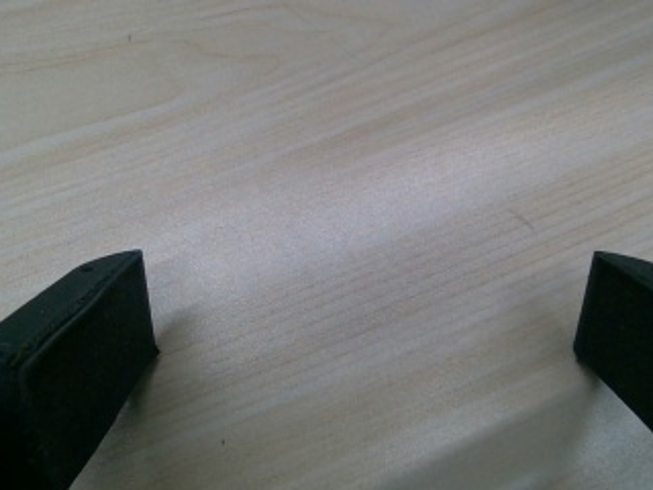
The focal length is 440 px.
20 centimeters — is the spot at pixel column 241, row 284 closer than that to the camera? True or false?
True.
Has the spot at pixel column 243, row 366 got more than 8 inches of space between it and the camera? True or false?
False.
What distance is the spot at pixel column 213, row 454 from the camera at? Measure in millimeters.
121 millimeters, roughly.
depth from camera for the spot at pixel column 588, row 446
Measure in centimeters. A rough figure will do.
That's 12 centimeters.
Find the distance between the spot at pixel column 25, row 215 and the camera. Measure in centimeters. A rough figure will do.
It's about 16 centimeters away.
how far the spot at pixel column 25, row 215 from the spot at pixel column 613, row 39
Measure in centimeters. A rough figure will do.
Straight line: 26 centimeters.
